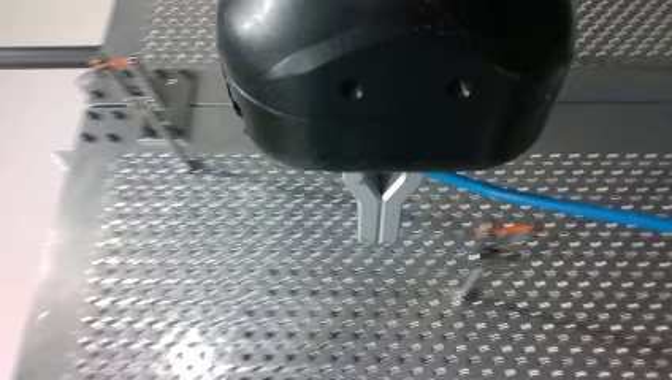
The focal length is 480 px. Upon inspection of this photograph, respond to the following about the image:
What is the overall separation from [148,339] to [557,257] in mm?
391

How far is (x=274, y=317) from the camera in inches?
17.73

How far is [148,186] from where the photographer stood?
0.516 m

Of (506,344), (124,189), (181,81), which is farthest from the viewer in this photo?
(181,81)

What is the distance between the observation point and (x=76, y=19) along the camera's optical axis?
66.0cm

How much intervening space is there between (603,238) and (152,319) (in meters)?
0.434

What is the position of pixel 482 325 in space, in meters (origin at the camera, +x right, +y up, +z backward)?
(0.128, -0.109, -0.437)

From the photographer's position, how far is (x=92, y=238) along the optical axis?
1.614 feet

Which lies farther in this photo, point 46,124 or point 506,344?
point 46,124

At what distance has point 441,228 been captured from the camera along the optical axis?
47.9 cm

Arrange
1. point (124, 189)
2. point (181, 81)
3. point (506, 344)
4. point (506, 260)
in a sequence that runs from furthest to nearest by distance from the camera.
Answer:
point (181, 81)
point (124, 189)
point (506, 260)
point (506, 344)

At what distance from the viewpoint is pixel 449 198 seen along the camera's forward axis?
1.624ft

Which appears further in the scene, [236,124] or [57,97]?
[57,97]

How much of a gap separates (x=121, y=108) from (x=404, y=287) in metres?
0.383

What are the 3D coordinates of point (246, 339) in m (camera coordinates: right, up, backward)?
(-0.087, -0.124, -0.443)

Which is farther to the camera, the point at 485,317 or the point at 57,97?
the point at 57,97

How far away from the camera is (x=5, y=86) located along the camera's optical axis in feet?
2.017

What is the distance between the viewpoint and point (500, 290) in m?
0.450

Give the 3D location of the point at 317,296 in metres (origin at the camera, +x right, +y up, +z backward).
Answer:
(-0.022, -0.087, -0.457)

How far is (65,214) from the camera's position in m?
0.508

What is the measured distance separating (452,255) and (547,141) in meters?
0.172

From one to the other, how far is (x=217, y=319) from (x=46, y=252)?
19.7 cm

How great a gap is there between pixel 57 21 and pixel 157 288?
1.465 ft
